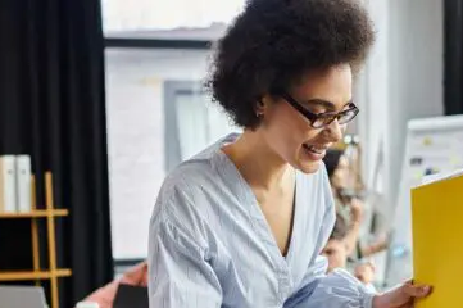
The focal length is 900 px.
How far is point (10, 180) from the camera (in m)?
5.51
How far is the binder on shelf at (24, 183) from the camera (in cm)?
552.7
